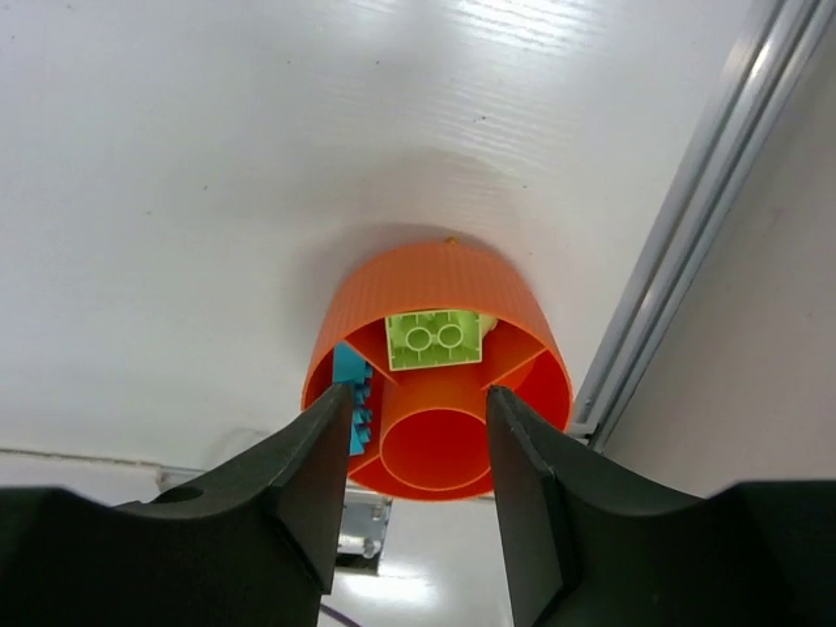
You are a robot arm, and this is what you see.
| width across the yellow-green brick at pixel (434, 340) | 1.1 inches |
| true length of the yellow-green brick at pixel (434, 340) | 1.9 inches |
| depth reading for the yellow-green brick at pixel (434, 340) | 10.2 inches |
